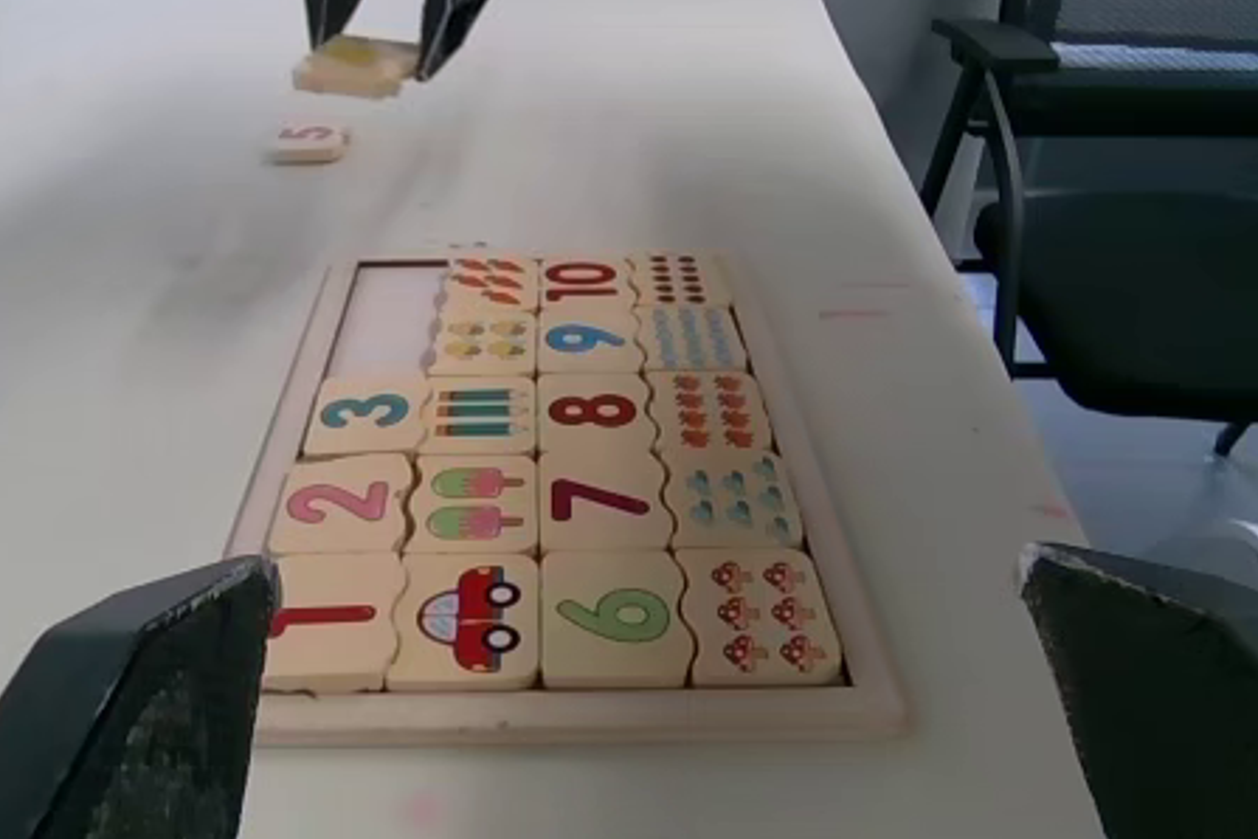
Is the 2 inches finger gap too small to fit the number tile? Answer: no
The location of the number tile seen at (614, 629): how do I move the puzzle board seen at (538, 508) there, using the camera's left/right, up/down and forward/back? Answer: right 0.6 inches / down 0.9 inches / back 1.2 inches
